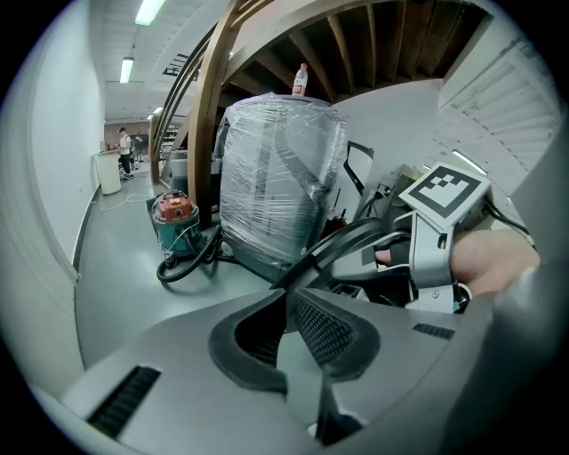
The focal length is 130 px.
The spot at 213,216 is at a depth of 143 cm.
Seen from the camera, the spot at 166,286 lies further off than the spot at 321,114 by about 18 cm.
The range from the camera to the spot at 228,156 is 67 cm.
The estimated distance from the red vacuum cleaner located at 173,214 to the spot at 246,143 is 61 cm.
Of the spot at 231,275 and the red vacuum cleaner located at 173,214, the camera is closer to the red vacuum cleaner located at 173,214.
